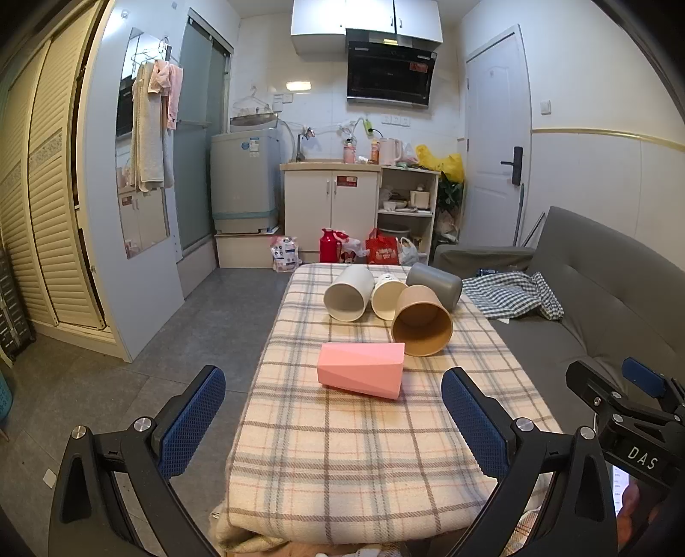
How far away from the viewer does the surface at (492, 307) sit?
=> Approx. 851 millimeters
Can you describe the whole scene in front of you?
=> I'm looking over a table covered with a plaid cloth, with a pink faceted object and several cup-like containers lying on their sides. A grey sofa with a checked cloth on it is to the right, and louvred doors and a mirror with clothes hanging by it are to the left. At the back there's a washing machine, a counter with cabinets, a range hood and a white door.
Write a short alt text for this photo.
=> Two gripper jaws in front of a plaid-covered table with containers lying on their sides in a small living space.
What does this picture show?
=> It shows a small room with a kitchen area at the back, a grey sofa on the right, and a plaid-covered table holding a pink object and some tipped-over containers.
